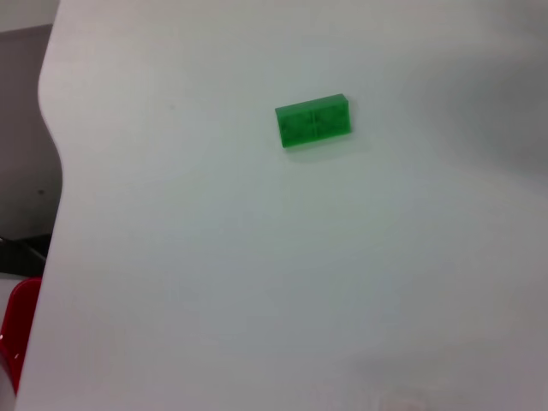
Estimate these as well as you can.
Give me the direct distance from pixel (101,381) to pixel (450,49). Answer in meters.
~0.21 m
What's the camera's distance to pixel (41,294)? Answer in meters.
Depth: 0.22 m.
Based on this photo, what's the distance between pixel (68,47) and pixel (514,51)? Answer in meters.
0.21 m
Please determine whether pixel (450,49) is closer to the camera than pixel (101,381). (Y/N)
N
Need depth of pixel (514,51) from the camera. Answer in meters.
Maybe 0.24 m.
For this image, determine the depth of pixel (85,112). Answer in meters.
Pixel (85,112) sits about 0.25 m away.
